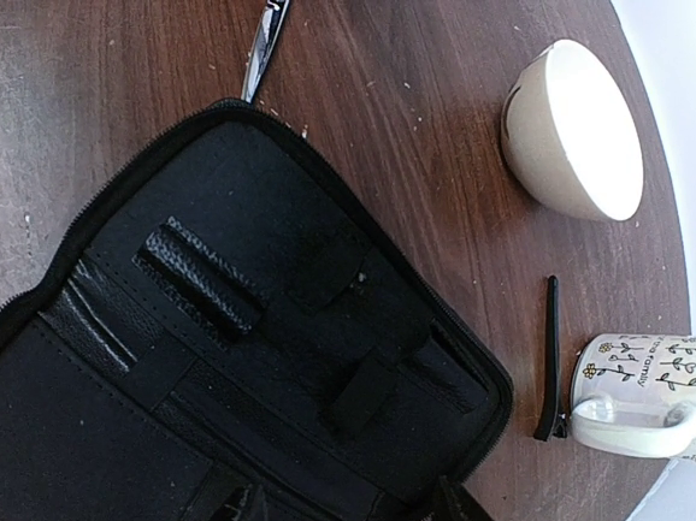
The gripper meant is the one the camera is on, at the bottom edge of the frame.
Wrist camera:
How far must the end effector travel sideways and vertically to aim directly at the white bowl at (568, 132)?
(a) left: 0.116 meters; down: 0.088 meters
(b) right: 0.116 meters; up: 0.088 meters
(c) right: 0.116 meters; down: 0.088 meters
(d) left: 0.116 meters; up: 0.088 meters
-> (b)
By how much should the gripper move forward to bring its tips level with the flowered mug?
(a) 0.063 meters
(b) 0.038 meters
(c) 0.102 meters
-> (c)
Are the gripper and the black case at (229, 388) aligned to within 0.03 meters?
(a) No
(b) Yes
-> (a)
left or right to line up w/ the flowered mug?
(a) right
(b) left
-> (a)
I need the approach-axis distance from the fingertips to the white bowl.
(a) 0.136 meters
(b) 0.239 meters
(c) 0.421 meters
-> (a)
